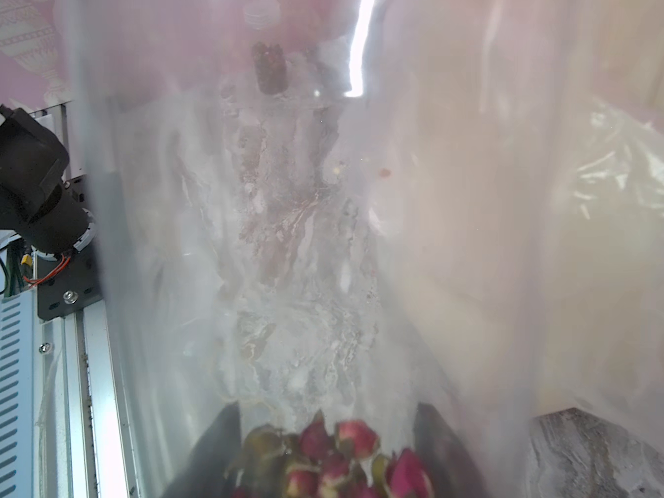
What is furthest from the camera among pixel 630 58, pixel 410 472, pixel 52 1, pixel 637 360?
pixel 52 1

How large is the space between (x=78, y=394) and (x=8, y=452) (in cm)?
6.2

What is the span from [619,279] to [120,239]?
46.2cm

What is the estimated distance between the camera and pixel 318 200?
1.379ft

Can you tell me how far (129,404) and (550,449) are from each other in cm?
37.3

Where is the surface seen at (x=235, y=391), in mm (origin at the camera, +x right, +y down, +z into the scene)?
(-92, 124, 315)

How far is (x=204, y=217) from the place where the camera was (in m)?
0.413

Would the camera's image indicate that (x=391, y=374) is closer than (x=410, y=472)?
No

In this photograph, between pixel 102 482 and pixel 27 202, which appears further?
pixel 27 202

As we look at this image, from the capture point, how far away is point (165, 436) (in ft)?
0.977

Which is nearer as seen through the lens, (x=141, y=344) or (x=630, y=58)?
(x=630, y=58)

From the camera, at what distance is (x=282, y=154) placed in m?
0.447

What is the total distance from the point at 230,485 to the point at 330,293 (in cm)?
29.2

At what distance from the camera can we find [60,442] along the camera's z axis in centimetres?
29.5

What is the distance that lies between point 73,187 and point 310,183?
33.3 cm

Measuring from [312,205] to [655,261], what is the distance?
34.9 cm

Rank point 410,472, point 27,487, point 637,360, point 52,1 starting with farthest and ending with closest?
point 52,1
point 27,487
point 637,360
point 410,472

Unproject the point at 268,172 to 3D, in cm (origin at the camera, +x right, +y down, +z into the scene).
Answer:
(-8.6, -9.7, 44.2)

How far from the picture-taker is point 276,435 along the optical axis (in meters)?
0.086

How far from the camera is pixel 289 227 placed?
0.411 metres

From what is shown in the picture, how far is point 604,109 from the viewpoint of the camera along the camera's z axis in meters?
0.097

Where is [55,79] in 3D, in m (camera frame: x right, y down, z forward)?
(-0.468, -0.268, 0.540)

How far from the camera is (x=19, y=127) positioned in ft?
0.978
